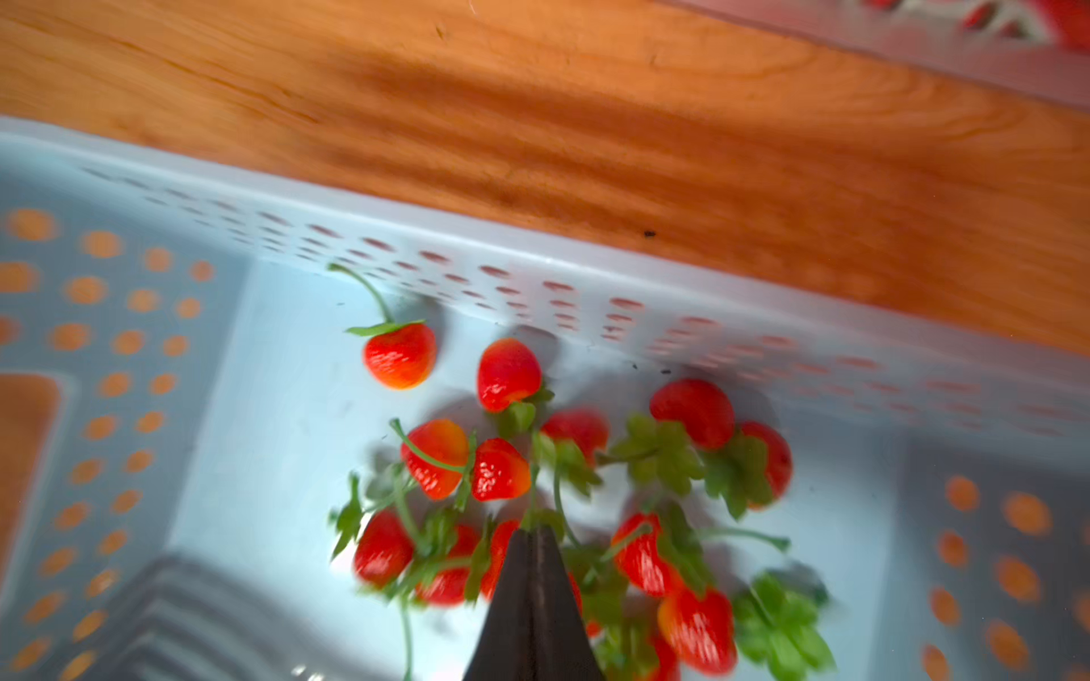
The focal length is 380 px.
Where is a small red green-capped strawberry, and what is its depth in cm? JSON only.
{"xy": [384, 549], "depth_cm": 13.6}
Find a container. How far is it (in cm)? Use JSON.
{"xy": [195, 405], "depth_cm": 16.5}
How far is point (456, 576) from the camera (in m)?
0.131
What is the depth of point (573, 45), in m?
0.170
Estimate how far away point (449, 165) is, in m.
0.172
